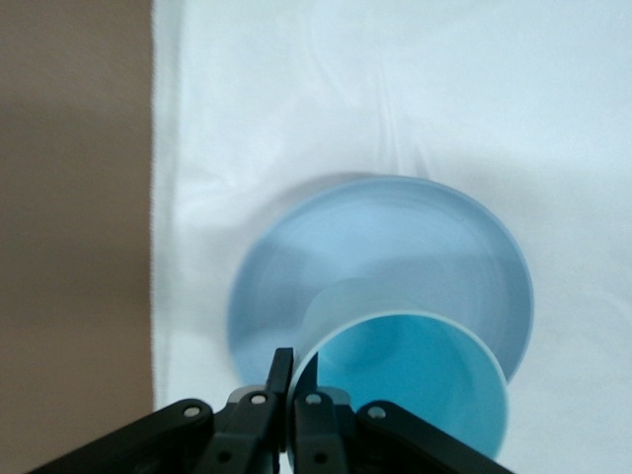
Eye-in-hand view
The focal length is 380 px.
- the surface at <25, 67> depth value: 21.5 cm
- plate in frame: yes
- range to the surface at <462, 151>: 23.5 cm
